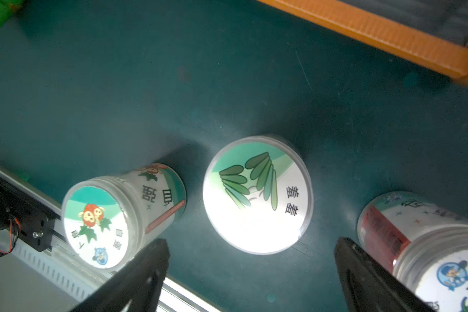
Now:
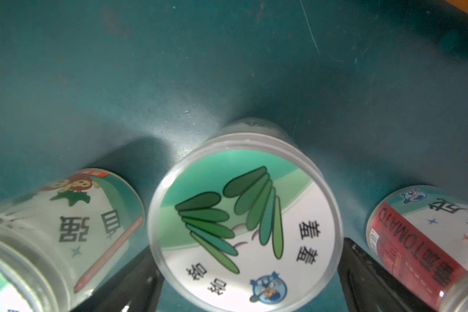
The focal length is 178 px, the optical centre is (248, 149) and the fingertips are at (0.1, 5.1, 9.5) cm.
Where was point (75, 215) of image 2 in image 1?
[149, 186]
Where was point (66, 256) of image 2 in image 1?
[144, 208]
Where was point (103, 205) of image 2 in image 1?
[163, 184]
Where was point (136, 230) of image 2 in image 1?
[180, 208]
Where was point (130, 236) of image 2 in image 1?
[176, 211]
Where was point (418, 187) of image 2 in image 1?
[399, 192]
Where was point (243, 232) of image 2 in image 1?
[254, 191]
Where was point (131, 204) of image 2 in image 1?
[179, 189]
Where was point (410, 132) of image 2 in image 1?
[388, 147]
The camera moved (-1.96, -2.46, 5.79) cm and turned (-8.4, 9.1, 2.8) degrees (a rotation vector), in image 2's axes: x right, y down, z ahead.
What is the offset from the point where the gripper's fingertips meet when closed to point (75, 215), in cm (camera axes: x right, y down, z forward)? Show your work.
Match in image 1: (149, 186)
Lens distortion: small
Without the rotation = (149, 186) rotated by (8.4, -9.1, -2.8) degrees = (112, 168)
Parallax in y = 168 - 215 = -47 px
Pixels from centre = 168 - 149 = 19 px
Depth = (focal length * move down - pixels from centre * move ahead) / parallax = (178 * (-2.46) - 19 * 5.79) / (-47) = (-437.88 - 110.01) / (-47) = -547.89 / (-47) = 11.7 cm
Right of the camera: about -11.5 cm
Down from the camera: about 4.1 cm
Offset = (right, down, depth) - fingertips = (-11.5, 4.1, 11.7) - (0.1, 5.1, 9.5) = (-11.6, -1.0, 2.2) cm
Is that point where the fingertips would close? no
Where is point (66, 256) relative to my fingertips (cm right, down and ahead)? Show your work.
Match in image 1: (144, 208)
Lens distortion: small
Without the rotation = (144, 208) rotated by (8.4, -9.1, -2.8) degrees = (110, 191)
Parallax in y = 191 - 256 = -65 px
Pixels from centre = 191 - 149 = 42 px
Depth = (focal length * move down - pixels from centre * move ahead) / parallax = (178 * (-2.46) - 42 * 5.79) / (-65) = (-437.88 - 243.18) / (-65) = -681.06 / (-65) = 10.5 cm
Right of the camera: about -10.8 cm
Down from the camera: about 5.9 cm
Offset = (right, down, depth) - fingertips = (-10.8, 5.9, 10.5) - (0.1, 5.1, 9.5) = (-10.9, 0.8, 1.0) cm
Is that point where the fingertips would close? no
